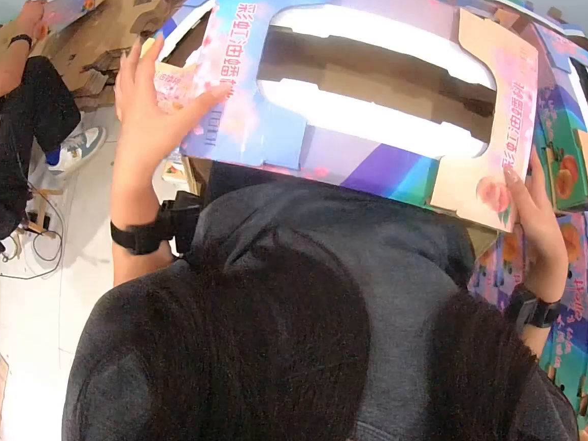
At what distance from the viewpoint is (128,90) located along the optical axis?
0.262 meters

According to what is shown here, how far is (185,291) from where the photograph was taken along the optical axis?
0.802ft

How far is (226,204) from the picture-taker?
0.406 meters

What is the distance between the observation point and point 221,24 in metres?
0.280

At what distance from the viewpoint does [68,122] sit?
80.0cm

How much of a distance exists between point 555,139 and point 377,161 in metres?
0.431

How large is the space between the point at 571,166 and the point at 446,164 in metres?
0.346

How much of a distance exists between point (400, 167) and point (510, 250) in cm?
46.9

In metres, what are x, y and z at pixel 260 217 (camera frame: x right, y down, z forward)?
(-0.042, -0.003, 0.387)

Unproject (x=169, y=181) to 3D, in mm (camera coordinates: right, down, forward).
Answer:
(-348, -113, 823)

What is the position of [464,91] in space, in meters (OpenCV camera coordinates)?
(0.236, -0.183, 0.359)

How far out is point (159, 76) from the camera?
58.3 centimetres

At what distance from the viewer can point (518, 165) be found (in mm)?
293

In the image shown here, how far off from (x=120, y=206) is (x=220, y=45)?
19.4 cm

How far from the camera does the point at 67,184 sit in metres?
0.934

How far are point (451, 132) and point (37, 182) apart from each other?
1.399 meters

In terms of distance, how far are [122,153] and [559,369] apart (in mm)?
716

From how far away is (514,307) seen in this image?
28.0 cm
